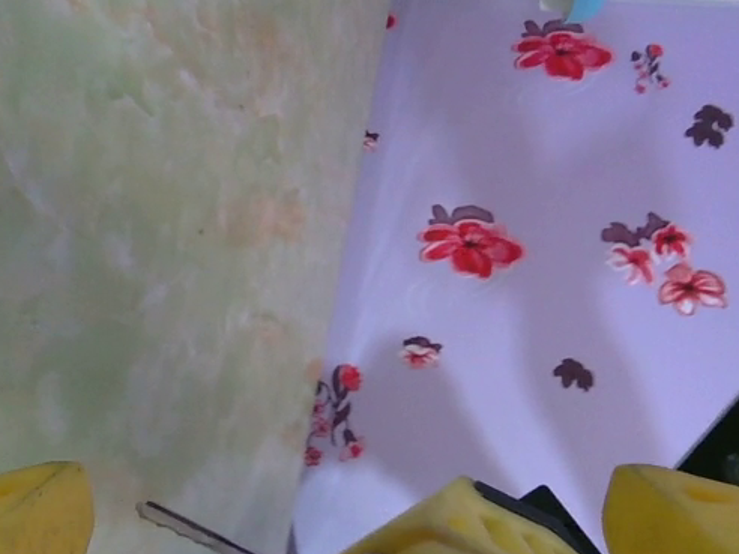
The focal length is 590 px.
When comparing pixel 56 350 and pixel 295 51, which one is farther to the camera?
pixel 295 51

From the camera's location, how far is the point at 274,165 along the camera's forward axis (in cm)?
36.1

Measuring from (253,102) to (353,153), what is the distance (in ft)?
1.017

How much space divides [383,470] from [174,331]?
433mm

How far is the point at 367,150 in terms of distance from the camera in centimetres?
72.9

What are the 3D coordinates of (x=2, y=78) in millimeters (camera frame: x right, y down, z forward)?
(-91, -49, 140)

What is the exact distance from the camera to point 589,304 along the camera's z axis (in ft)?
2.174

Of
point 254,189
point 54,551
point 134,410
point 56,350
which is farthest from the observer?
point 254,189

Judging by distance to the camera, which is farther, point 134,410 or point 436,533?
point 134,410

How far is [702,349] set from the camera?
0.642m

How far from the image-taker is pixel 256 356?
0.375m

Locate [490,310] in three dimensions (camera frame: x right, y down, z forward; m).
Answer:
(0.135, 0.037, 0.669)

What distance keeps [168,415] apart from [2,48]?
17.0 cm

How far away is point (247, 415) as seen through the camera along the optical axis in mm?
374

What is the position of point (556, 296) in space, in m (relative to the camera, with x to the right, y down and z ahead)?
(0.207, 0.022, 0.668)

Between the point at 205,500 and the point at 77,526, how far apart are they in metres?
0.254

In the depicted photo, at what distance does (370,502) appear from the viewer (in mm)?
629

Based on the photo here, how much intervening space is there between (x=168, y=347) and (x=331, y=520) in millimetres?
441

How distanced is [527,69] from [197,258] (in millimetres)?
598

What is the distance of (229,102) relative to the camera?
280 mm

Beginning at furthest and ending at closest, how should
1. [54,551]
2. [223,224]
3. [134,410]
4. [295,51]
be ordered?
1. [295,51]
2. [223,224]
3. [134,410]
4. [54,551]

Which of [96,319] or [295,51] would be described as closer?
[96,319]

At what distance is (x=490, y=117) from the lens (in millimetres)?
727
